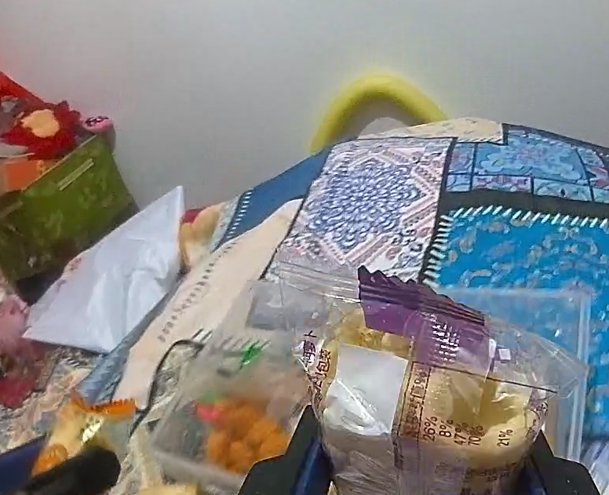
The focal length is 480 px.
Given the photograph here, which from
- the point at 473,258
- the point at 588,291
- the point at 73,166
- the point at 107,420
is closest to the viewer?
the point at 107,420

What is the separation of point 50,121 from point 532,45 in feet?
5.038

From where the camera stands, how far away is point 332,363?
0.096 meters

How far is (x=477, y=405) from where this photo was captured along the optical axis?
0.260 feet

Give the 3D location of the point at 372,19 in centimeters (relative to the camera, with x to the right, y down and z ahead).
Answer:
(15.5, -62.6, 121.7)

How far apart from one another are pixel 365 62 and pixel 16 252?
1295mm

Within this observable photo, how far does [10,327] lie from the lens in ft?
3.095

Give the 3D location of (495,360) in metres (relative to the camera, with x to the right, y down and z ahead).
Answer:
(0.035, 0.021, 0.084)

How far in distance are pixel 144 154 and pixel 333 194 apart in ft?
4.395

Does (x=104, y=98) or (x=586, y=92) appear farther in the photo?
(x=104, y=98)

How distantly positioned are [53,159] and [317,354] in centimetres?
166.6

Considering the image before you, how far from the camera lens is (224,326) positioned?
0.353 metres

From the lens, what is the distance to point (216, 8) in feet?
4.351

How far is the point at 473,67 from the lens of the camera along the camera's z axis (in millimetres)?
1200

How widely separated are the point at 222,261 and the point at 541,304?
392 mm

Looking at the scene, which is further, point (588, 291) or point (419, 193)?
point (419, 193)

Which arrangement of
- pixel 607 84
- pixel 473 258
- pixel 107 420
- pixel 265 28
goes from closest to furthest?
1. pixel 107 420
2. pixel 473 258
3. pixel 607 84
4. pixel 265 28

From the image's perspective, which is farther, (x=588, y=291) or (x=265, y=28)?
(x=265, y=28)

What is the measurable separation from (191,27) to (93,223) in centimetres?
71.6

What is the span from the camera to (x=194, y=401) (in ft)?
0.996

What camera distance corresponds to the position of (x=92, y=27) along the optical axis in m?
1.465

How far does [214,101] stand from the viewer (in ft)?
4.933

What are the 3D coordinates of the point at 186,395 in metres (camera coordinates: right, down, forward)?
(-0.083, 0.096, 0.311)
